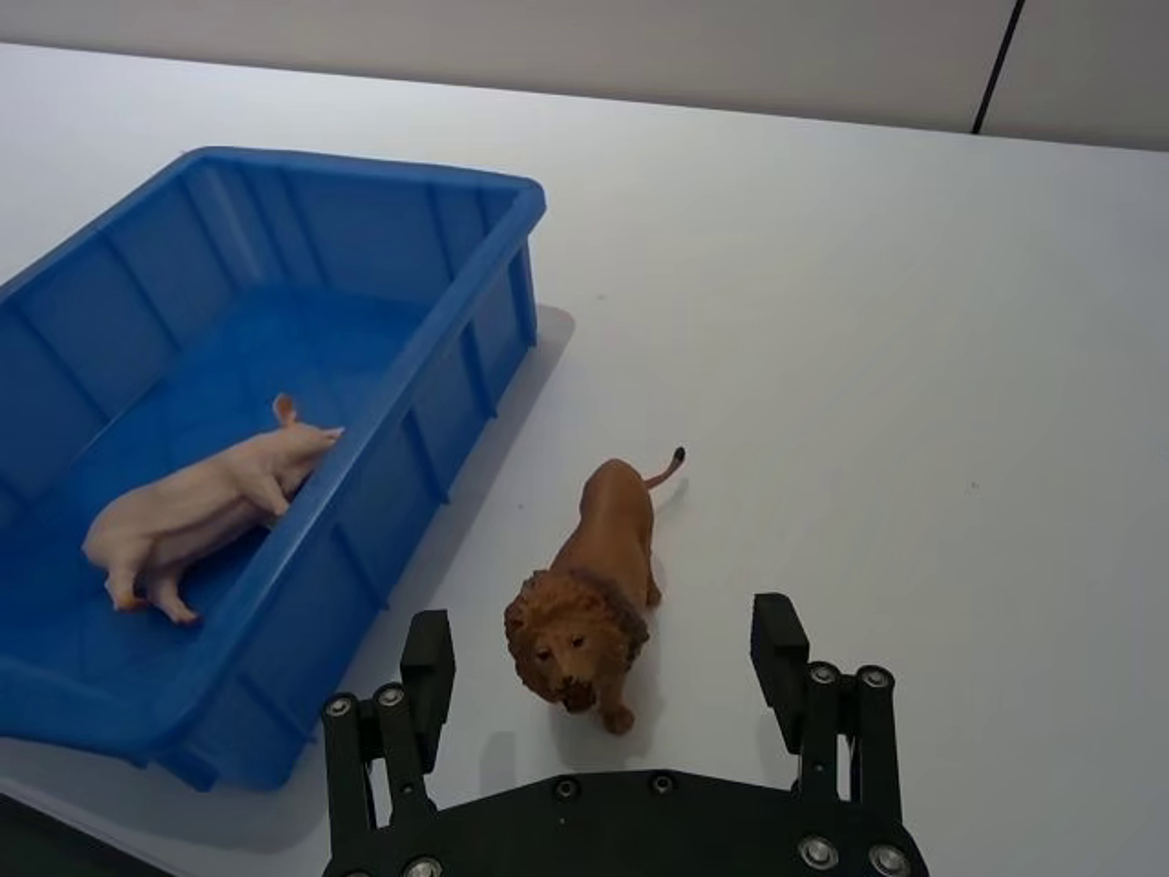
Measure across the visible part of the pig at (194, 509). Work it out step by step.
Real size ≈ 9.1 cm
Edge pixels: (114, 605), (289, 397)
Size in the image = sqrt((289 - 114)^2 + (605 - 397)^2) = 272 px
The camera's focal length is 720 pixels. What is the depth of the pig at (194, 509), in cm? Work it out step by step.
Distance = focal length * real size / size in the image = 720 * 9.1 / 272 = 24.1 cm
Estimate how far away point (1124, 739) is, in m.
0.202
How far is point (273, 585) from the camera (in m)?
0.173
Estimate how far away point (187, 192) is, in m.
0.326
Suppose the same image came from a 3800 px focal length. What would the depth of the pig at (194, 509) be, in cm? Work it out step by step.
Distance = focal length * real size / size in the image = 3800 * 9.1 / 272 = 127.1 cm
